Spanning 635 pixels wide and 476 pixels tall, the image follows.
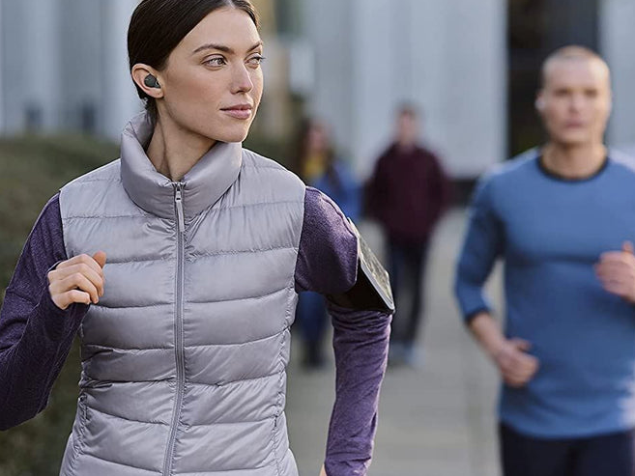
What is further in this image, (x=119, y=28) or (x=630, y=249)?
(x=119, y=28)

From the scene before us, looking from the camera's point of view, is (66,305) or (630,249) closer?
(66,305)

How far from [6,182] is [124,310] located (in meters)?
7.45

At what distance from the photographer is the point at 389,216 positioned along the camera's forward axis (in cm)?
1844

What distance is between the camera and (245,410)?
168 inches

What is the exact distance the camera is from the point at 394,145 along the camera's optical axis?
18.8m

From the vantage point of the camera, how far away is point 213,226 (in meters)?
4.25

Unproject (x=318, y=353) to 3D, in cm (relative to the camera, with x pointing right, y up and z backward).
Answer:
(1, -84, -1783)

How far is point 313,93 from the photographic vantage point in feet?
157

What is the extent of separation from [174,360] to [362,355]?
612mm

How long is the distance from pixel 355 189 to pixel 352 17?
29551 millimetres

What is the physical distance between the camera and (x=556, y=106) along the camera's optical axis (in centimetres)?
745

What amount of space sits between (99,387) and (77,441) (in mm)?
131

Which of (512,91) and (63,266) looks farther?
(512,91)

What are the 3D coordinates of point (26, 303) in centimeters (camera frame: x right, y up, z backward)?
(-51, -12, -431)

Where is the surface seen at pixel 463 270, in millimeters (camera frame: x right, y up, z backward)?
(471, -106, -7944)

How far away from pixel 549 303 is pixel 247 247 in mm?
3216

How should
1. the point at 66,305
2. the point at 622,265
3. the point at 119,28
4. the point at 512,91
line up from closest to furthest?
the point at 66,305 → the point at 622,265 → the point at 119,28 → the point at 512,91

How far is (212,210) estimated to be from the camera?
429cm

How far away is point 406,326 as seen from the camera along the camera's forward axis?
1849 cm

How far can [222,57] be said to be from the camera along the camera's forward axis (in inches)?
167

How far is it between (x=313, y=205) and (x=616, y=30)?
1691 inches

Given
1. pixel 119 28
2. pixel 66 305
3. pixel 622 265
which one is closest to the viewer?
pixel 66 305
